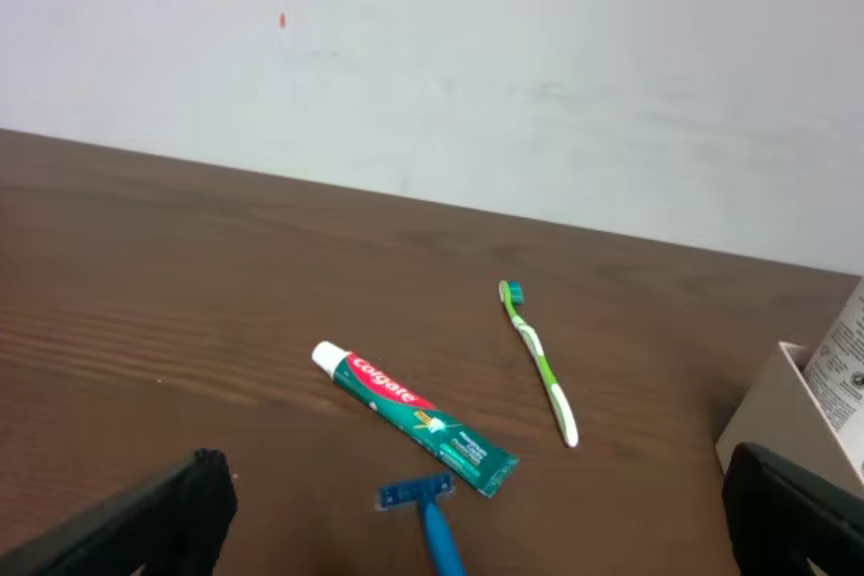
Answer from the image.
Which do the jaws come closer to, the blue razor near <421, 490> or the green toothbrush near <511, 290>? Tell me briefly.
I'd say the blue razor.
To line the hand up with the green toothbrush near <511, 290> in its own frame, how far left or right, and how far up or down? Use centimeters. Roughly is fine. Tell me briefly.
Go 4 cm right and 13 cm down.
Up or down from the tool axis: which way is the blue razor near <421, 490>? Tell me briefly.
Go down.
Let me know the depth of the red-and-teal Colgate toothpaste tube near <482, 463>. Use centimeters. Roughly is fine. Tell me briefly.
29 cm from the camera.
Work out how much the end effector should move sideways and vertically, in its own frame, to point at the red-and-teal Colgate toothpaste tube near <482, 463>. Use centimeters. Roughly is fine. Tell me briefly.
Move 1 cm right and 14 cm down.
